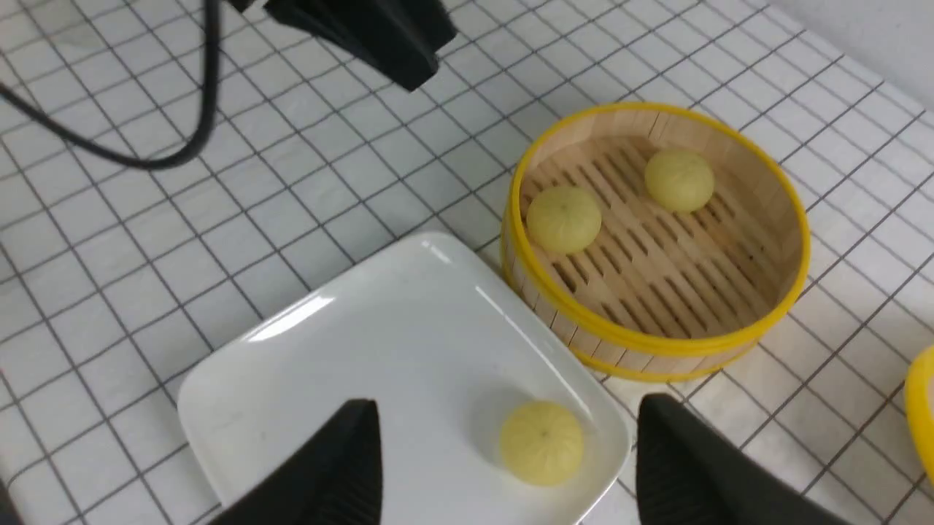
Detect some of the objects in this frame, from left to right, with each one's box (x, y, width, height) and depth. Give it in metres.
white tray: [178, 233, 453, 292], 0.499 m
yellow-green round dumpling: [500, 401, 84, 85], 0.418 m
bamboo steamer basket: [501, 103, 309, 278], 0.503 m
yellow-green round dumpling: [526, 187, 76, 67], 0.491 m
yellow-green round dumpling: [645, 149, 70, 64], 0.522 m

